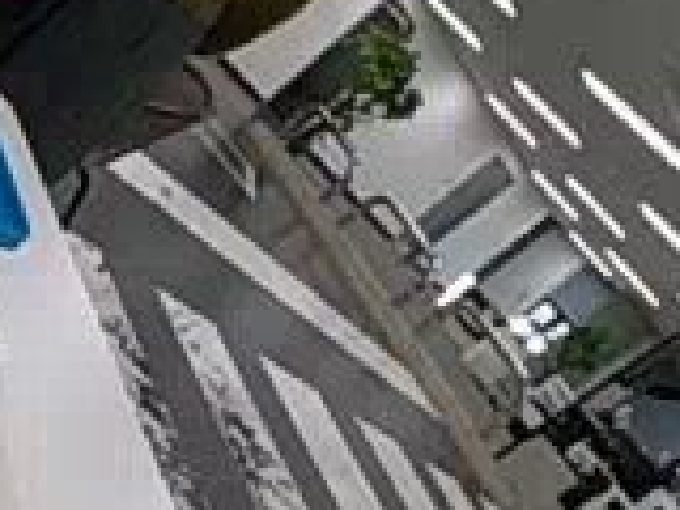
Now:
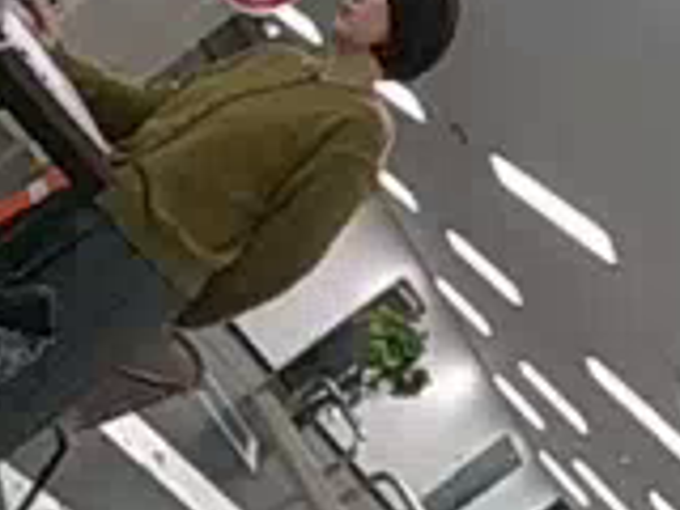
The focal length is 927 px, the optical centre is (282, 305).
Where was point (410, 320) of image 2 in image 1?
[401, 40]
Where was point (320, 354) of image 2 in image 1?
[311, 81]
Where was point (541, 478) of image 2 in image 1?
[533, 194]
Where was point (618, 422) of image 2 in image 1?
[611, 134]
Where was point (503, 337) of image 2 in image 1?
[495, 53]
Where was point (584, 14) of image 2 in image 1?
out of view
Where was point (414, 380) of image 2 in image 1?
[407, 102]
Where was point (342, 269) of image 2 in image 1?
out of view
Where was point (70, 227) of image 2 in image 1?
out of view
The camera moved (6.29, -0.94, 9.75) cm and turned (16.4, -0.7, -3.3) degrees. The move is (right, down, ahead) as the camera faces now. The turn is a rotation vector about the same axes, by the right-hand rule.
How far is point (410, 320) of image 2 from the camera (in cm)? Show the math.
Same point in image 1: (401, 40)
Lens distortion: small
With the camera's turn undone = (401, 40) rotated by (-16.4, 0.7, 3.3) degrees = (415, 319)
Shift in x = 415 - 410 = 5 px, too small to triangulate
Depth ≈ 695.6 cm
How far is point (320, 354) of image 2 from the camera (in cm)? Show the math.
Same point in image 1: (311, 81)
Lens distortion: small
With the camera's turn undone = (311, 81) rotated by (-16.4, 0.7, 3.3) degrees = (326, 353)
Shift in x = 326 - 320 = 6 px, too small to triangulate
Depth ≈ 697.0 cm
